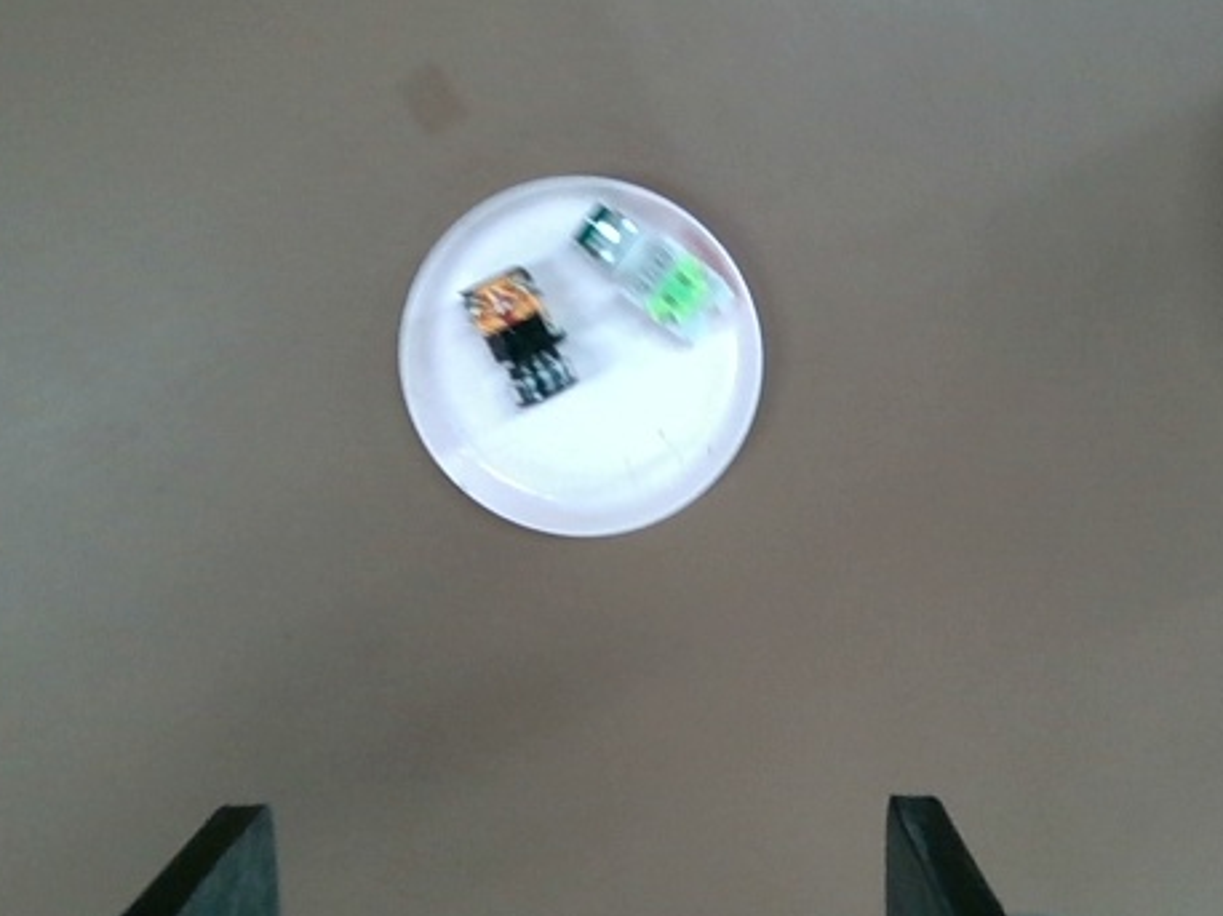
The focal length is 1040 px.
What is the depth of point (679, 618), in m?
0.575
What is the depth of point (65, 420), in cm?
53.9
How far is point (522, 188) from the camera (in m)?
0.511
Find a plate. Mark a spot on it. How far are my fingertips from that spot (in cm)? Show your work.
Where the fingertips would meet: pixel (587, 825), depth: about 16.4 cm
Plate: pixel (634, 441), depth: about 55.5 cm
Forward = object depth - fingertip depth = 55.5 - 16.4 = 39.1 cm
Right of the fingertips: about 0.1 cm
Down from the fingertips: about -5.8 cm
Straight-line distance = sqrt(forward^2 + right^2 + down^2) = sqrt(39.1^2 + 0.1^2 + (-5.8)^2) = 39.5 cm
